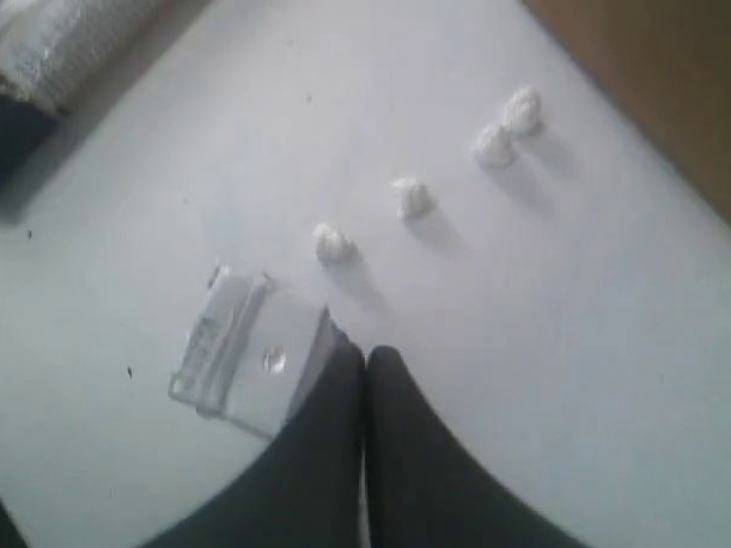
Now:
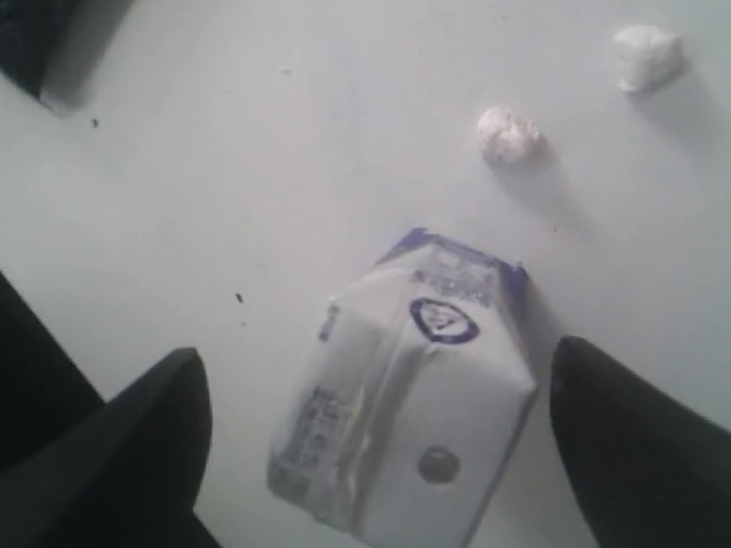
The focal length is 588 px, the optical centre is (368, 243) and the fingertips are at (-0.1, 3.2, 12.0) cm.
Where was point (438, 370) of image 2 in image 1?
[274, 300]
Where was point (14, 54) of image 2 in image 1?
out of view
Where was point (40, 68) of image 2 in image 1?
out of view
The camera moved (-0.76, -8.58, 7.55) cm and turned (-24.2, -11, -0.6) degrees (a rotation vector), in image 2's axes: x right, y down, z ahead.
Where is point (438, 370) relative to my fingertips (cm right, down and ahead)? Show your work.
Same point in image 1: (274, 300)
Lens distortion: small
Corrected for the turn = (274, 300) rotated by (24.2, 11, 0.6) degrees = (388, 44)
Disparity in y = 44 - 370 = -326 px
Pixels from centre = 44 - 243 = -199 px
Depth = (focal length * move down - pixels from centre * move ahead) / disparity = (588 * (-8.58) - (-199) * 7.55) / (-326) = (-5045.04 - (-1502.45)) / (-326) = -3542.59 / (-326) = 10.9 cm
Right of the camera = (x - centre x) * depth / focal length = (438 - 368) * 10.9 / 588 = 1.3 cm
Down from the camera = (y - centre y) * depth / focal length = (370 - 243) * 10.9 / 588 = 2.4 cm
Offset = (right, down, depth) - fingertips = (1.3, 2.4, 10.9) - (-0.1, 3.2, 12.0) = (1.4, -0.8, -1.1) cm
Is that point where the fingertips would close? maybe
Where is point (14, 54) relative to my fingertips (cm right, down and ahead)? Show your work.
Same point in image 1: out of view, so can't triangulate
Depth by eye ~ 20.9 cm
Right of the camera ~ -12.4 cm
Down from the camera ~ -6.6 cm
Offset = (right, down, depth) - fingertips = (-12.4, -6.6, 20.9) - (-0.1, 3.2, 12.0) = (-12.3, -9.8, 8.9) cm
Is that point where the fingertips would close? no
